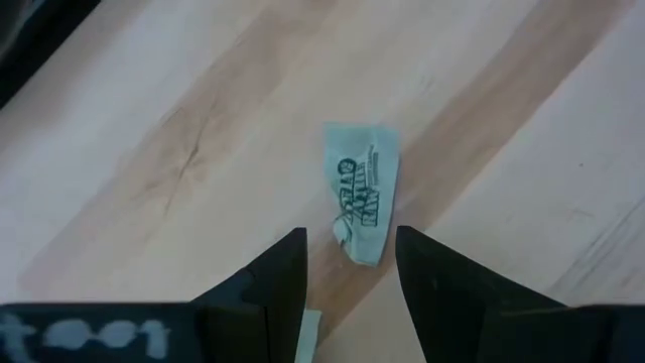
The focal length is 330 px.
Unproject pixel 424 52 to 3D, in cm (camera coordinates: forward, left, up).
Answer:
(14.4, -4.4, 5.8)

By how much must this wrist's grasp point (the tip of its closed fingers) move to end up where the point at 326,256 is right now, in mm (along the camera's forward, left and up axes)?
(24, 10, -10)

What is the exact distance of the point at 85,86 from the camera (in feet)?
0.597

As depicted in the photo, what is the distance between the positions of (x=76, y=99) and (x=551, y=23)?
9.45 inches

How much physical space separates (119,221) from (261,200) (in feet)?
0.244

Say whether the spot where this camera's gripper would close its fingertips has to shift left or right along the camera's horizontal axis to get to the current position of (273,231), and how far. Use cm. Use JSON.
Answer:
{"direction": "left", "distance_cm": 3.2}

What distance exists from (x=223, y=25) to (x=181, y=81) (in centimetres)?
3.7

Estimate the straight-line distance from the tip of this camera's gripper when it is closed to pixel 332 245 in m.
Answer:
0.026

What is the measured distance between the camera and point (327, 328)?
12.7cm

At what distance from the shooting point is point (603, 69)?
127mm

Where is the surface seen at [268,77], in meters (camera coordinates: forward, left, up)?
(0.158, 0.027, 0.052)

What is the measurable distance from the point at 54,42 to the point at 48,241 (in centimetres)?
11.7

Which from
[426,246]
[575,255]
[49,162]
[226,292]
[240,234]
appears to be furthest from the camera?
[49,162]

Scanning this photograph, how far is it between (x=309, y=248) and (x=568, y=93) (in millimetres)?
121

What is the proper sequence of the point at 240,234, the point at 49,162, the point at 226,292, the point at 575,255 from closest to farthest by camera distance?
the point at 226,292 → the point at 575,255 → the point at 240,234 → the point at 49,162

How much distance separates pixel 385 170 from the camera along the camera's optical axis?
133 millimetres

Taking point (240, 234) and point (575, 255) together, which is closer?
point (575, 255)

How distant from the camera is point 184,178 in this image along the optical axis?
155mm

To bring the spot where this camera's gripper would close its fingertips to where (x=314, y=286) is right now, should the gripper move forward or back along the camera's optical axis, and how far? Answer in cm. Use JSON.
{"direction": "forward", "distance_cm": 2.2}

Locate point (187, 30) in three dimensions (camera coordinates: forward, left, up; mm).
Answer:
(175, 74, 83)

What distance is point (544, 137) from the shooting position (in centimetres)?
12.6

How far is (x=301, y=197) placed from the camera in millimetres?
141

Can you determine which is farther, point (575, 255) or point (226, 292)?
point (575, 255)

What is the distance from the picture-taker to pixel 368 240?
128 mm

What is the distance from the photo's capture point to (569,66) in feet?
0.426

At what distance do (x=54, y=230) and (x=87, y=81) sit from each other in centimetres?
8.4
